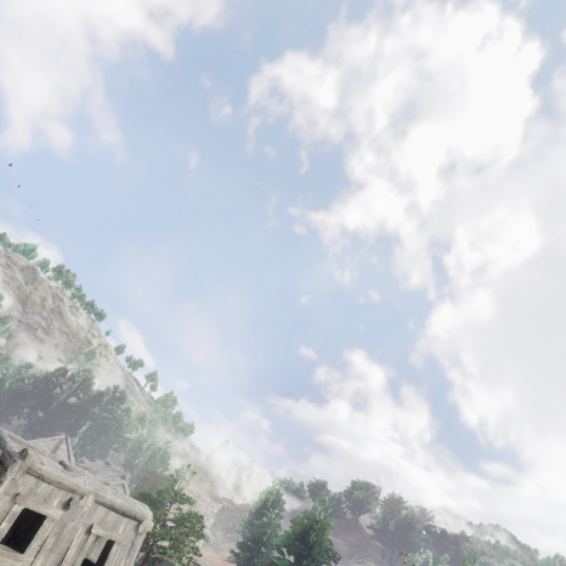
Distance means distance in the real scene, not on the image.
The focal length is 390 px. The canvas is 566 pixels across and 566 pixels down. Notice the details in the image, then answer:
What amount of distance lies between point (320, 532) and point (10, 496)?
892 inches

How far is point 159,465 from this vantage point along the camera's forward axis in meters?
73.5

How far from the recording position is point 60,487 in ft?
32.4

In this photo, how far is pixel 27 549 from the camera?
905cm

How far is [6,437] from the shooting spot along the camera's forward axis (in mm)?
10321

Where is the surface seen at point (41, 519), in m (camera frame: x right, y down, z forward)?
(-6.23, 6.16, 9.55)

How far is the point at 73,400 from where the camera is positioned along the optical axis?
2320 inches

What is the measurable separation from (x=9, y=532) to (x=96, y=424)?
52.3m

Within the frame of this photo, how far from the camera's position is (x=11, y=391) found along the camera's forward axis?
59807mm

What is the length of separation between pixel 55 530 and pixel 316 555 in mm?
20359

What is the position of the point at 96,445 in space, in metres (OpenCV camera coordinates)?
(-28.97, 25.62, 58.49)

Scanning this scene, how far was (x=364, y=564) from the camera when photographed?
7257 cm

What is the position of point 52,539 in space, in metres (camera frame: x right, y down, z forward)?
(-5.96, 6.72, 9.52)

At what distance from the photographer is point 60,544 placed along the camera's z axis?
9.65 m

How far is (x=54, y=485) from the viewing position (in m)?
9.78
